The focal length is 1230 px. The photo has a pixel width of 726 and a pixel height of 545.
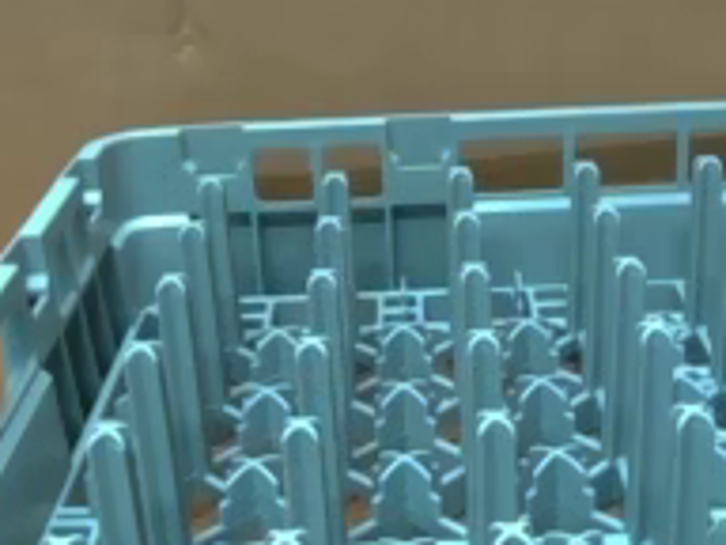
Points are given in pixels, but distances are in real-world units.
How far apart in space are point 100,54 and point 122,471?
29.8 centimetres

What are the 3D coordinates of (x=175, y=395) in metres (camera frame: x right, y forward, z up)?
(-0.071, 0.466, -0.047)

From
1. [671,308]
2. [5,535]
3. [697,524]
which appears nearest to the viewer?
[697,524]

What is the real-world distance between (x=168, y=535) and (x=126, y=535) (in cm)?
5.7

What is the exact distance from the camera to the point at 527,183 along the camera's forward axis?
0.574m

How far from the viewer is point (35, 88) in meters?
0.606

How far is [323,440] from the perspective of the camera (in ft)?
1.501

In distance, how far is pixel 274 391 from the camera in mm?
495

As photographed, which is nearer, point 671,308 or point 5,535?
point 5,535

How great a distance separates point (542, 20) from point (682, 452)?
0.286m

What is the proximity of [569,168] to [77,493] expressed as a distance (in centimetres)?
26.6

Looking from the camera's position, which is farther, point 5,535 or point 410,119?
point 410,119

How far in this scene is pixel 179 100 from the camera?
0.601 metres

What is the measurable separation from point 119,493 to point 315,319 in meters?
0.205

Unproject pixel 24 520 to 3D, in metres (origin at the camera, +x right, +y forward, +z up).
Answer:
(-0.108, 0.391, -0.079)

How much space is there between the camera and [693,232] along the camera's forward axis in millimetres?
538

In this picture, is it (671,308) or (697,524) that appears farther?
(671,308)

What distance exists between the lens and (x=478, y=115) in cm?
56.2

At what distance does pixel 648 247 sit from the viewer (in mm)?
548

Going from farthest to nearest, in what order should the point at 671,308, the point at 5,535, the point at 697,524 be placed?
the point at 671,308 > the point at 5,535 > the point at 697,524

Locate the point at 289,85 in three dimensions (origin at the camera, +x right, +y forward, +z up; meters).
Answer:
(-0.035, 0.595, 0.089)

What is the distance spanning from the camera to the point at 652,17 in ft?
1.865
